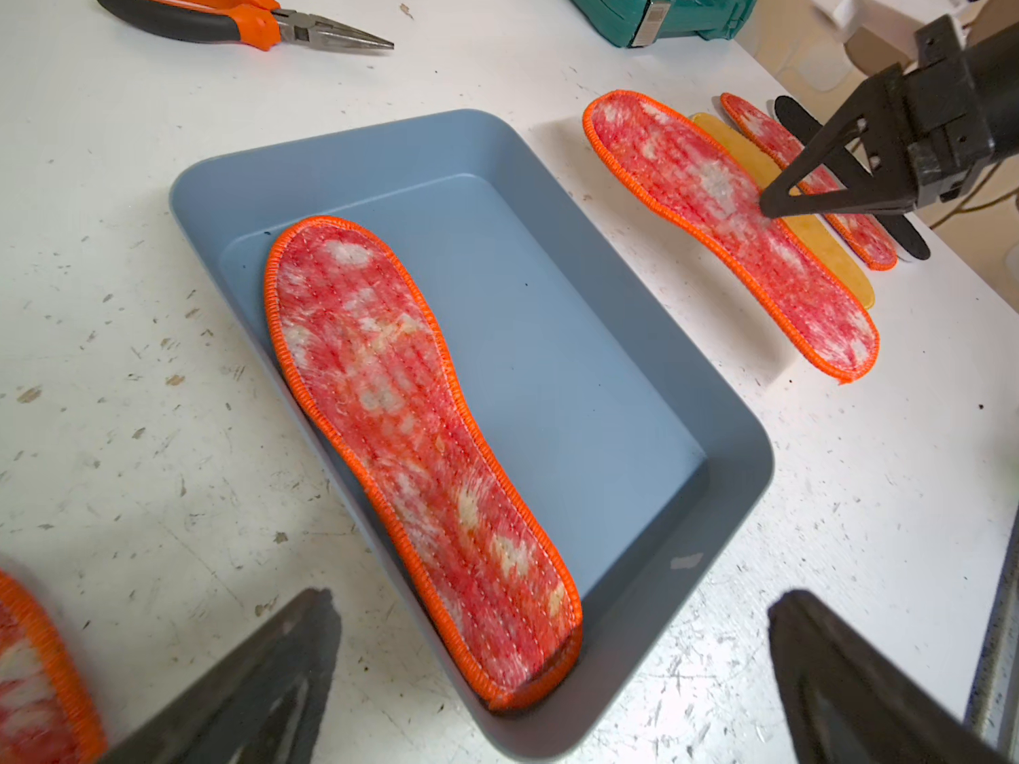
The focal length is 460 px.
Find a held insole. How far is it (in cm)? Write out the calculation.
Position in the image: (719, 232)
Opposite edges: (601, 97), (875, 358)
Size in pixels = sqrt((875 - 601)^2 + (358 - 97)^2) = 378 px
Physical size ≈ 24.4 cm
Distance = focal length * physical size / size in pixels = 460 * 24.4 / 378 = 29.7 cm
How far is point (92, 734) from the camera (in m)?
0.138
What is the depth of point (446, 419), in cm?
21.6
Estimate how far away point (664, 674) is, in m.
0.206
